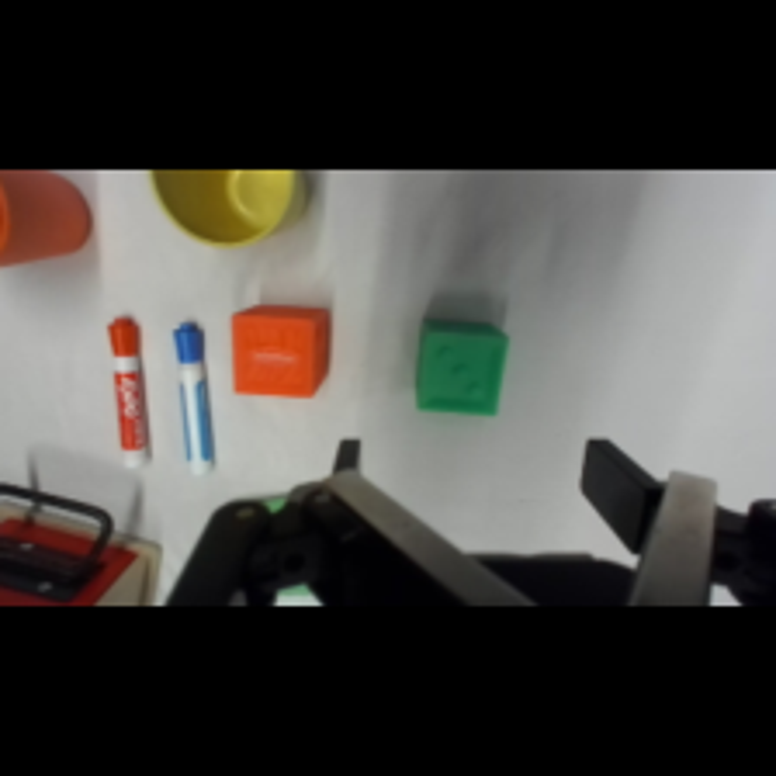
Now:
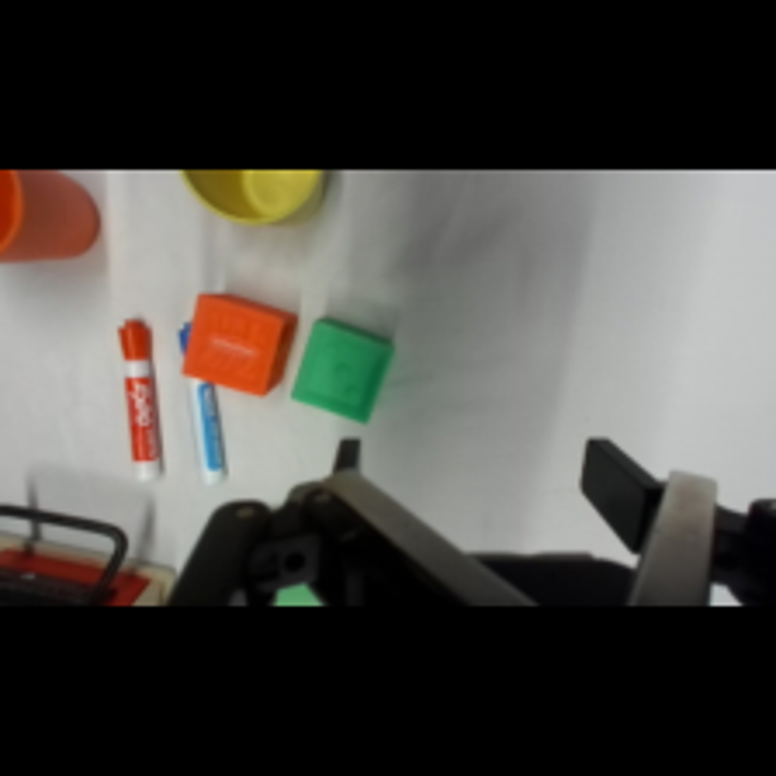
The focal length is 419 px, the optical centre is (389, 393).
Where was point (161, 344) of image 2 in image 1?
[150, 342]
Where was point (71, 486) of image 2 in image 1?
[66, 466]
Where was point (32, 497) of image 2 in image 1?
[33, 473]
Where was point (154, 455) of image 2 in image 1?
[141, 444]
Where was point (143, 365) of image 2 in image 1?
[132, 361]
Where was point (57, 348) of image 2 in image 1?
[52, 338]
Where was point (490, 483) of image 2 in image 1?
[458, 492]
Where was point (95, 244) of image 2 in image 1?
[87, 241]
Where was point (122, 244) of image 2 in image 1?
[113, 243]
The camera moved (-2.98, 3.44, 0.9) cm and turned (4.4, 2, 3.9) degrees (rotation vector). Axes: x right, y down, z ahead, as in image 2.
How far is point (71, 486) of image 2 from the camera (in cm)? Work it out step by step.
Same point in image 1: (66, 466)
Lens distortion: small
Without the rotation = (66, 466) rotated by (-4.4, -2, -3.9) degrees = (43, 526)
Parallax in y = 526 - 486 = 40 px
Pixels from centre = 526 - 393 = 133 px
Depth = (focal length × move down - pixels from centre × move ahead) / parallax = (419 × 3.44 - 133 × 0.9) / 40 = (1441.36 - 119.7) / 40 = 1321.66 / 40 = 33.0 cm
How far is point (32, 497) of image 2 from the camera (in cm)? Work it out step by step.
Same point in image 1: (33, 473)
Lens distortion: small
Without the rotation = (33, 473) rotated by (-4.4, -2, -3.9) degrees = (7, 536)
Parallax in y = 536 - 497 = 39 px
Pixels from centre = 536 - 393 = 143 px
Depth = (focal length × move down - pixels from centre × move ahead) / parallax = (419 × 3.44 - 143 × 0.9) / 39 = (1441.36 - 128.7) / 39 = 1312.66 / 39 = 33.7 cm
